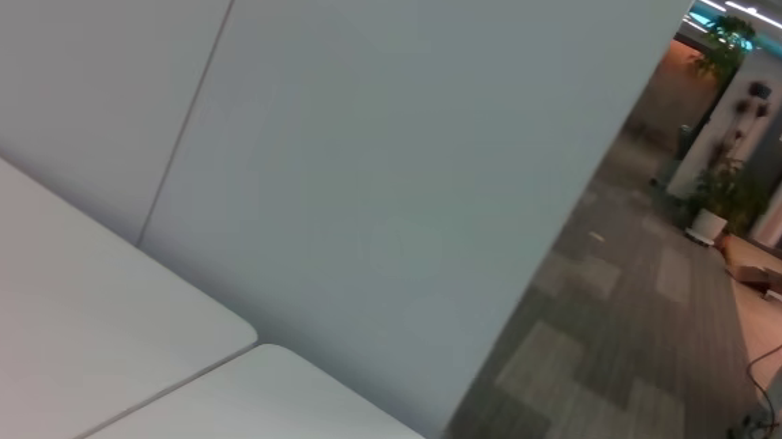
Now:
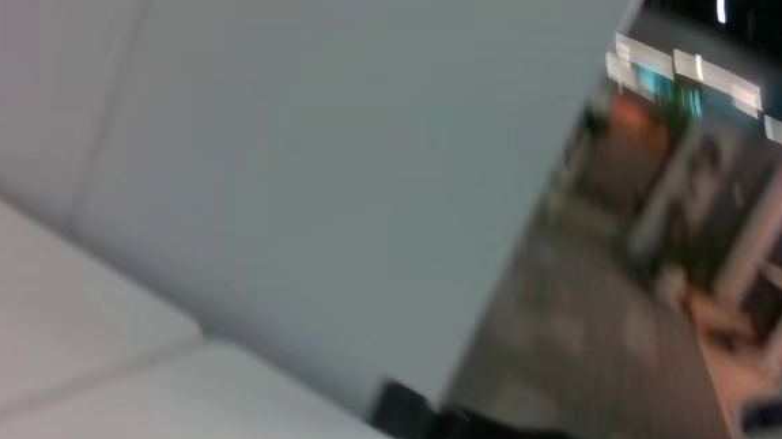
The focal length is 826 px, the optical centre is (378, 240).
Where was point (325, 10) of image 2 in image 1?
[369, 64]
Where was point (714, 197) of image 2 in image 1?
[759, 139]
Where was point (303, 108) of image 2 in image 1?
[348, 147]
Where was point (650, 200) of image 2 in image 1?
[693, 140]
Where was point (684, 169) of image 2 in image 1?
[731, 111]
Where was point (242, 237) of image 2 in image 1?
[292, 254]
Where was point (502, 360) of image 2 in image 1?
[533, 305]
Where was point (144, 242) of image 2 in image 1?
[208, 253]
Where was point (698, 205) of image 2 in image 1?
[742, 147]
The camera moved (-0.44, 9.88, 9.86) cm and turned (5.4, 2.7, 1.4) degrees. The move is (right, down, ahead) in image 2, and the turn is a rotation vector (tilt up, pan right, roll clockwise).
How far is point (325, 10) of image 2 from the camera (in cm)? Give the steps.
In image 1: (369, 64)
Lens distortion: small
Corrected for the turn = (369, 64) rotated by (-5.4, -2.7, -1.4) degrees = (327, 145)
Parallax in y = 145 - 10 = 135 px
Pixels from centre = 145 - 240 = -95 px
Depth = (focal length × move down - pixels from centre × move ahead) / parallax = (826 × 9.88 - (-95) × 9.86) / 135 = (8160.88 - (-936.7)) / 135 = 9097.58 / 135 = 67.4 cm
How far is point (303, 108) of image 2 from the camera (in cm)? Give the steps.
In image 1: (348, 147)
Lens distortion: small
Corrected for the turn = (348, 147) rotated by (-5.4, -2.7, -1.4) degrees = (308, 226)
Parallax in y = 226 - 108 = 118 px
Pixels from centre = 226 - 240 = -14 px
Depth = (focal length × move down - pixels from centre × move ahead) / parallax = (826 × 9.88 - (-14) × 9.86) / 118 = (8160.88 - (-138.04)) / 118 = 8298.92 / 118 = 70.3 cm
